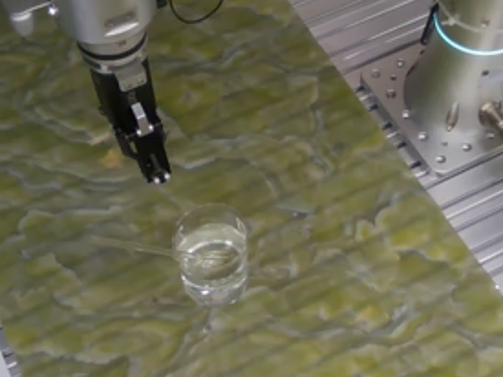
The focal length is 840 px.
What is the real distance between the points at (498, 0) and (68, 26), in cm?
54.0
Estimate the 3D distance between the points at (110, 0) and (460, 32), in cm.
53.0
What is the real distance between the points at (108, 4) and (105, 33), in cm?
3.6
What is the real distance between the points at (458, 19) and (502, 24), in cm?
5.6
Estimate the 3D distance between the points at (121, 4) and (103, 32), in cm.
3.4
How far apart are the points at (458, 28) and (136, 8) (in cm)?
49.6
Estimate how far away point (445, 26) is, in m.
1.112
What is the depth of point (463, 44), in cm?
111.0
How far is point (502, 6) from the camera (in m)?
1.041
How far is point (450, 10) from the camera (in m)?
1.084
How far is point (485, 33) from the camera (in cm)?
108.2
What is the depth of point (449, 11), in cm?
109.0
